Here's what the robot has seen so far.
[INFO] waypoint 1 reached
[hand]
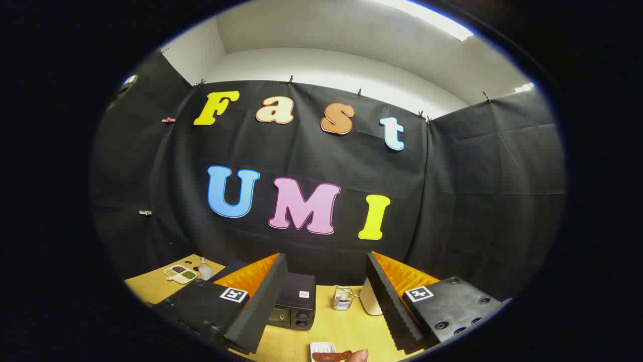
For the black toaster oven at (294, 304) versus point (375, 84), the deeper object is point (375, 84).
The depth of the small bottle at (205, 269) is 43.1 centimeters.
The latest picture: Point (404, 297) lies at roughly 6.3 centimeters from the camera.
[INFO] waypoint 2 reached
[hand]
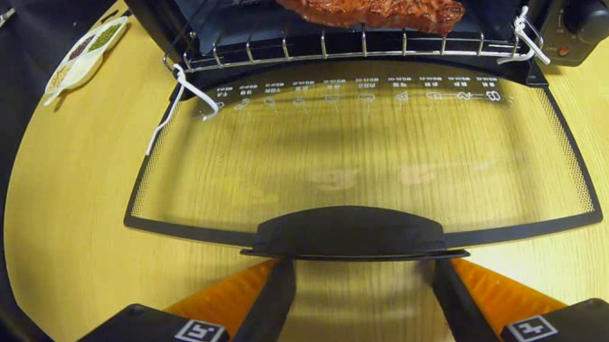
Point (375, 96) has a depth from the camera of 19.2 centimeters.
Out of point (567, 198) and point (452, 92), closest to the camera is point (567, 198).
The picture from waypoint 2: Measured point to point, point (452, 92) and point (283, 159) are 12.6 centimeters apart.
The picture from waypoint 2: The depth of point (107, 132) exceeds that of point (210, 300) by 14.8 centimeters.
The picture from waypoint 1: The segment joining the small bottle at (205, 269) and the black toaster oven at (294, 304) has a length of 40.1 centimeters.
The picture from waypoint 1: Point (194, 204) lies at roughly 75.4 centimeters from the camera.
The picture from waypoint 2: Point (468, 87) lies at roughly 17.5 centimeters from the camera.
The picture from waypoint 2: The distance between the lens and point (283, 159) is 19.2 centimeters.
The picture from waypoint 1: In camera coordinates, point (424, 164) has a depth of 88.4 centimeters.
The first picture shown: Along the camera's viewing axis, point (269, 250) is 79.9 centimeters out.
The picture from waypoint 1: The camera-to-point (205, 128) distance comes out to 78.4 centimeters.
